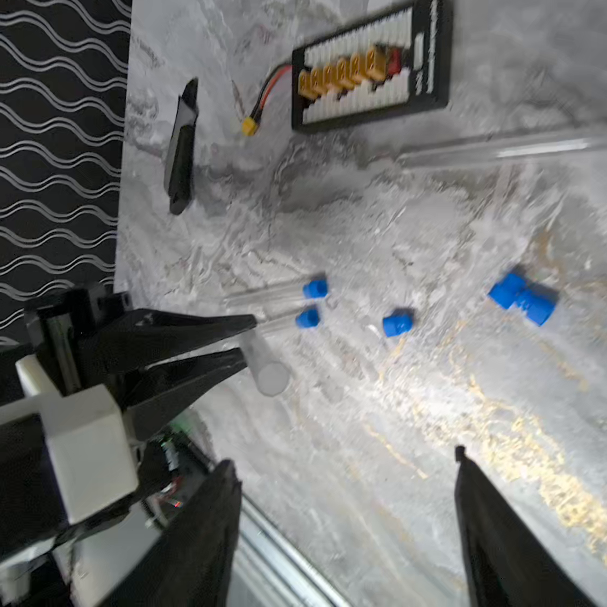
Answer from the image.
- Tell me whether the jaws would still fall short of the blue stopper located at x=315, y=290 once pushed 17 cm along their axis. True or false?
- True
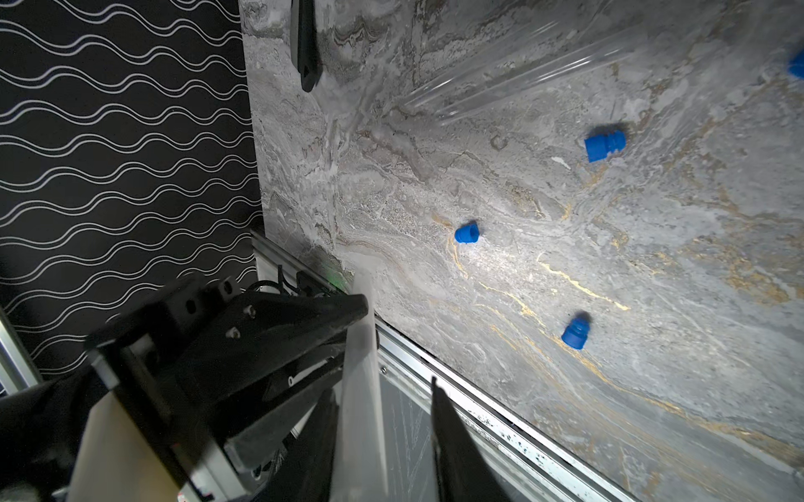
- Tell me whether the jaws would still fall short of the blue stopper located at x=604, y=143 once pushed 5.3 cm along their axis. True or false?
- True
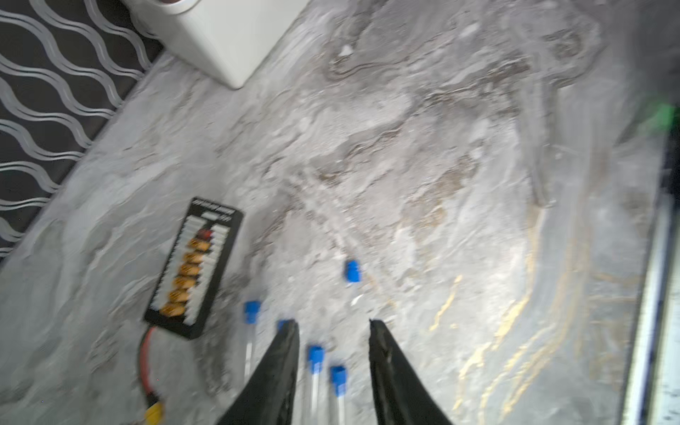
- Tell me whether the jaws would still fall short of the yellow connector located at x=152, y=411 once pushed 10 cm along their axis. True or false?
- False
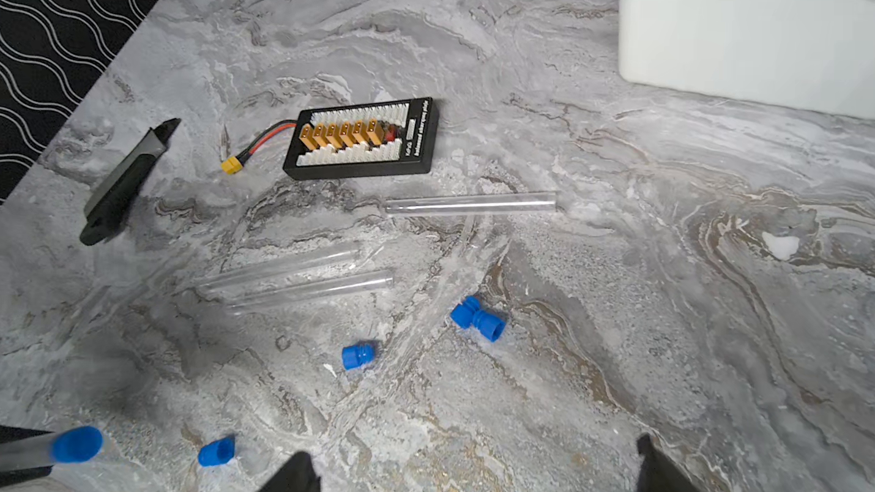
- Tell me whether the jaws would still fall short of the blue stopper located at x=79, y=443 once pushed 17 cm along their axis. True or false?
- False
